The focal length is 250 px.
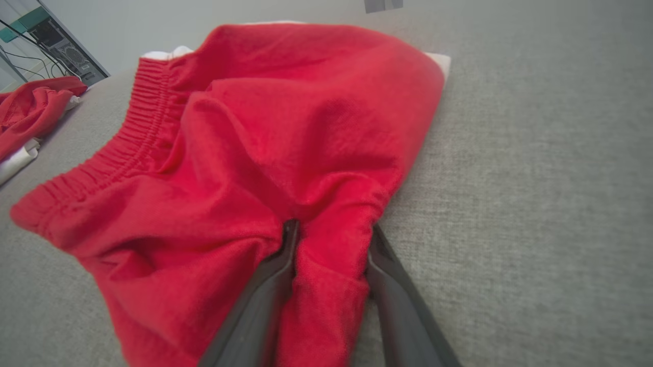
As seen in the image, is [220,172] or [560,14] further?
[560,14]

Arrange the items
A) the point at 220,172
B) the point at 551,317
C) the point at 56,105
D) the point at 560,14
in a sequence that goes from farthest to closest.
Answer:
the point at 56,105 > the point at 560,14 > the point at 220,172 > the point at 551,317

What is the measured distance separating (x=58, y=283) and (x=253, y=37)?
0.164 meters

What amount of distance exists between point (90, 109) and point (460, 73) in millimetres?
391

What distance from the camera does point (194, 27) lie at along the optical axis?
63.7 centimetres

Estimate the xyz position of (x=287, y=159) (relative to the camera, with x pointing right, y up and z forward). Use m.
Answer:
(-0.014, 0.016, 0.091)

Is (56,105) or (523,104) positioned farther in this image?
(56,105)

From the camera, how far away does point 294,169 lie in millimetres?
92

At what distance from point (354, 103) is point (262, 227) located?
0.056m

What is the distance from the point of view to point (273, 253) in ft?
0.282

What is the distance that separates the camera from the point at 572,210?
0.234 feet

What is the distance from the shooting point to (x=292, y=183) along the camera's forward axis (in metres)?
0.093

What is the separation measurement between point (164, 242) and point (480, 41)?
0.181 metres

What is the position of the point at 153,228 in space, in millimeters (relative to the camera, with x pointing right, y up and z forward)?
(-61, -8, 88)

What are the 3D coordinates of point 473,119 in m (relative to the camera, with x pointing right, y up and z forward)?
(0.060, 0.035, 0.101)

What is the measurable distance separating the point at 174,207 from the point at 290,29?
0.093m

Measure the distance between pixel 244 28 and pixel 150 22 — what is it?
0.811 metres

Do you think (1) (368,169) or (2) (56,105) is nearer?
(1) (368,169)

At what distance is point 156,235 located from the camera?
0.088m

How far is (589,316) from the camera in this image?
0.058 m

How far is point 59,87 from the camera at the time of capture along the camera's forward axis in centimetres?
34.4

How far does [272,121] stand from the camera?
94mm

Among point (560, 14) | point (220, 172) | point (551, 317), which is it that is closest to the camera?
point (551, 317)
